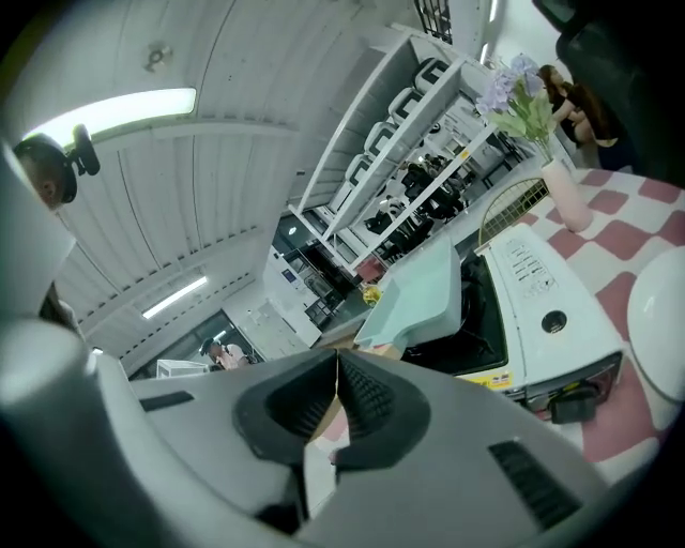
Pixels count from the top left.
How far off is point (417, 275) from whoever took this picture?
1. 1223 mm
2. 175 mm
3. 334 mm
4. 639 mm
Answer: 3.
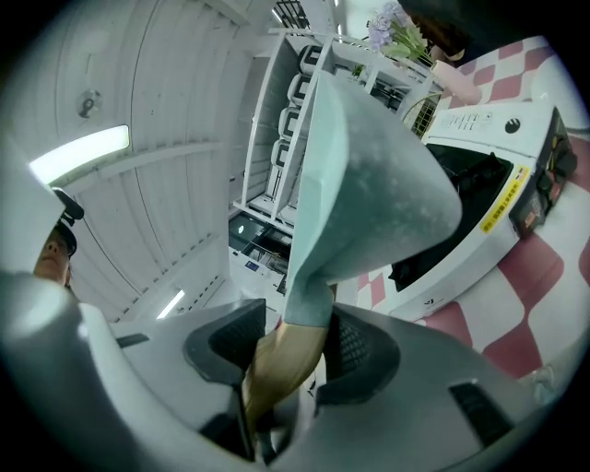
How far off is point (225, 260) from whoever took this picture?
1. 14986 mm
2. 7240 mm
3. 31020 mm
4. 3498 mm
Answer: 4.
